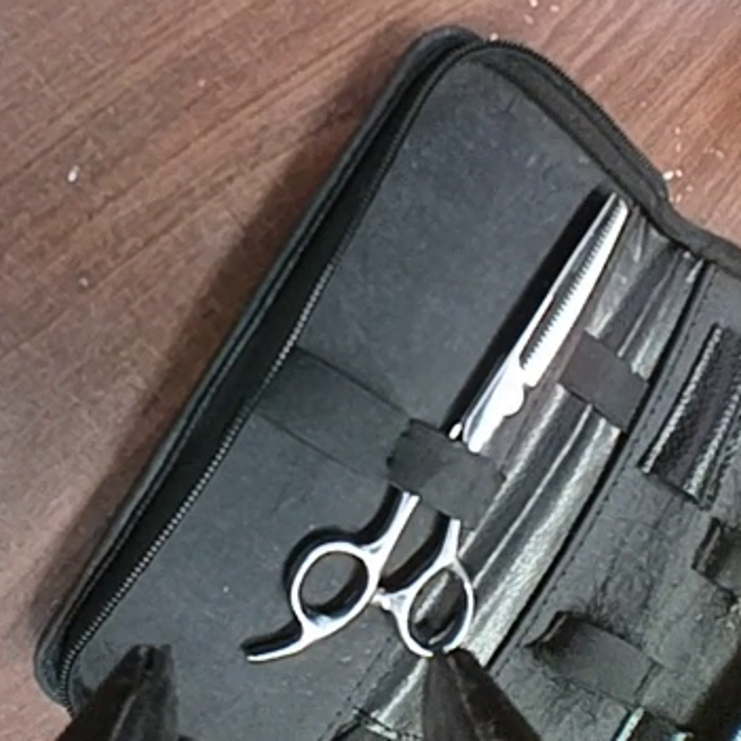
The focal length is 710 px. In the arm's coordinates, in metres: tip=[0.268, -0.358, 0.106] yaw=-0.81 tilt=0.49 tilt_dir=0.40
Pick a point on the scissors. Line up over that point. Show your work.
Scissors: pixel (393, 594)
Spot straight below the gripper: (239, 533)
Offset right in the picture ≈ 0.042 m
Offset up in the picture ≈ -0.019 m
Picture right, in the arm's axes = (cos(yaw), sin(yaw)) = (cos(-0.81), sin(-0.81)) = (0.689, -0.724)
Picture up, in the arm's axes = (-sin(yaw), cos(yaw)) = (0.724, 0.689)
Move = offset right · picture right + offset up · picture up = 0.042 · (0.689, -0.724) + (-0.019) · (0.724, 0.689) = (0.015, -0.043) m
New position = tip + move = (0.268, -0.358) + (0.015, -0.043) = (0.283, -0.401) m
Distance to move = √(0.015² + (-0.043)²) = 0.046 m
Already lined up (within 0.02 m)? 0.046 ≥ 0.02, so no
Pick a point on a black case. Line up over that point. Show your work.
Black case: pixel (666, 509)
Spot straight below the gripper: (239, 533)
Offset right in the picture ≈ 0.132 m
Offset up in the picture ≈ -0.004 m
Picture right, in the arm's axes = (cos(yaw), sin(yaw)) = (cos(-0.81), sin(-0.81)) = (0.689, -0.724)
Picture up, in the arm's axes = (-sin(yaw), cos(yaw)) = (0.724, 0.689)
Move = offset right · picture right + offset up · picture up = 0.132 · (0.689, -0.724) + (-0.004) · (0.724, 0.689) = (0.088, -0.098) m
New position = tip + move = (0.268, -0.358) + (0.088, -0.098) = (0.356, -0.456) m
Distance to move = √(0.088² + (-0.098)²) = 0.132 m
Already lined up (within 0.02 m)? 0.132 ≥ 0.02, so no
